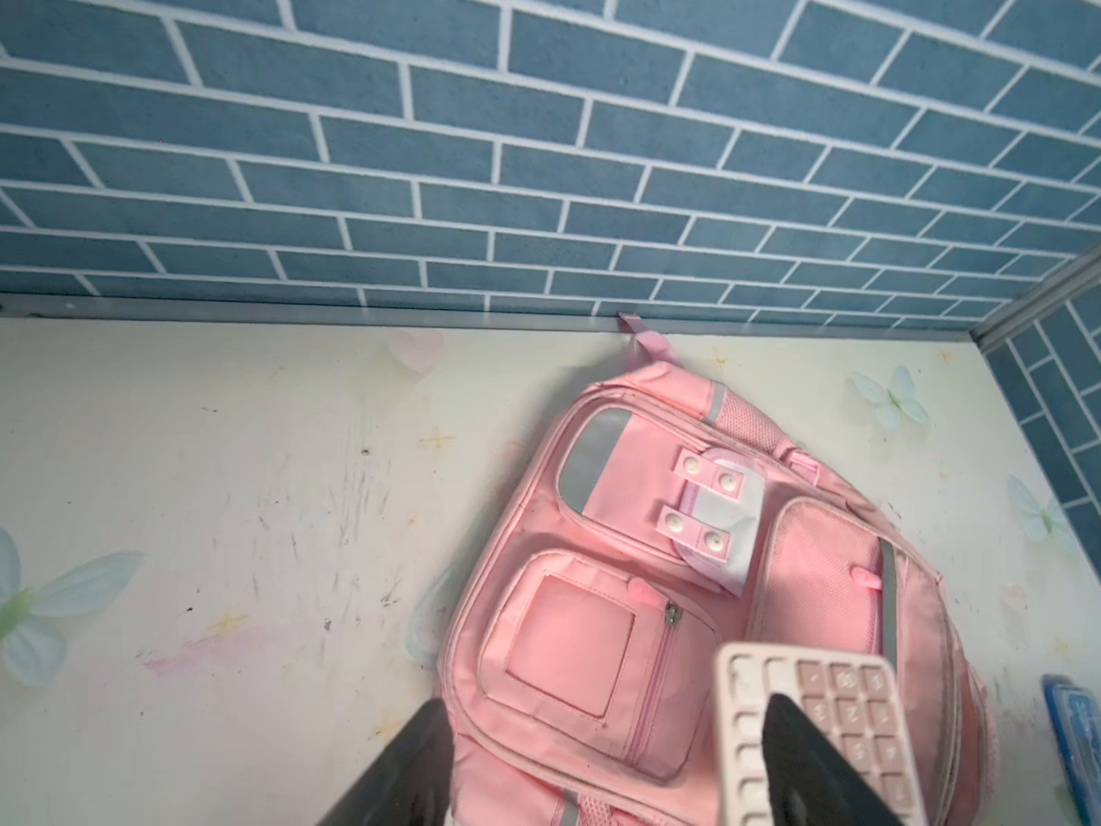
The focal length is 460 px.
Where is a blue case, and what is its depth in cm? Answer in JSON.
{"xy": [1076, 714], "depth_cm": 48.4}
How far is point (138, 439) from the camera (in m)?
0.371
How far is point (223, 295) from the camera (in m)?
0.443
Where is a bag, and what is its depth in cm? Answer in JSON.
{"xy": [678, 535], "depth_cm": 36.5}
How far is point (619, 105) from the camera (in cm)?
34.7
